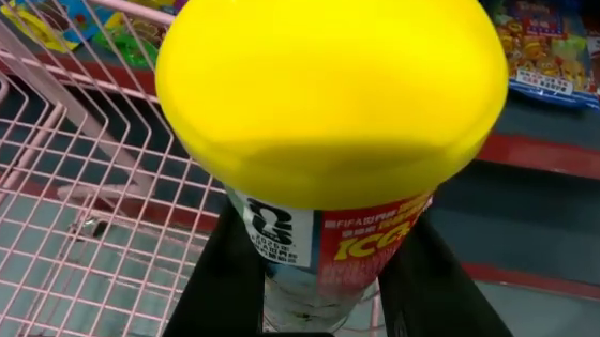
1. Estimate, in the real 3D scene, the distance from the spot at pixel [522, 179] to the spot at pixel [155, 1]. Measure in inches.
35.3 inches
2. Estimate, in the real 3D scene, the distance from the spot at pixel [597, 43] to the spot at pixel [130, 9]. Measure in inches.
25.3 inches
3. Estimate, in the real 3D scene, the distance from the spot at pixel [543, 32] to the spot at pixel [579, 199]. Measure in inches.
22.7 inches
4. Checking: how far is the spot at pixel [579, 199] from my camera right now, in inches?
34.7 inches
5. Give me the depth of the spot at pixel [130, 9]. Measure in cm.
21.5 centimetres
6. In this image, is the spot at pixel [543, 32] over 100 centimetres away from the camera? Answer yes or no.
no
